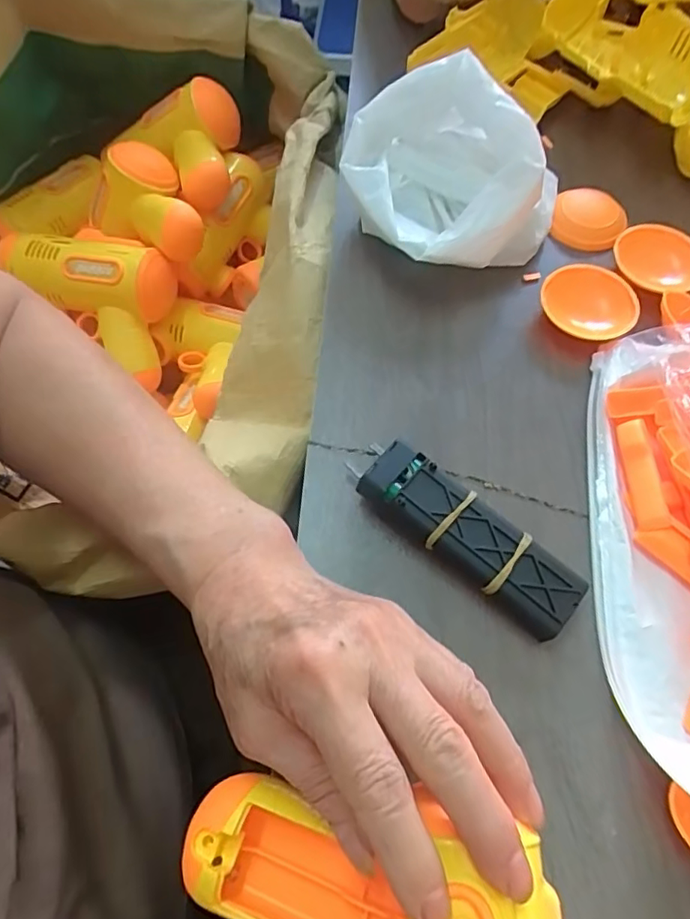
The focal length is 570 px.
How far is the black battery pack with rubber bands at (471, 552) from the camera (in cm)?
26.6
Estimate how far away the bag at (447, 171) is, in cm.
34.9
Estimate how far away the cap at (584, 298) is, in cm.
33.4
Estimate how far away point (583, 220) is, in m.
0.369
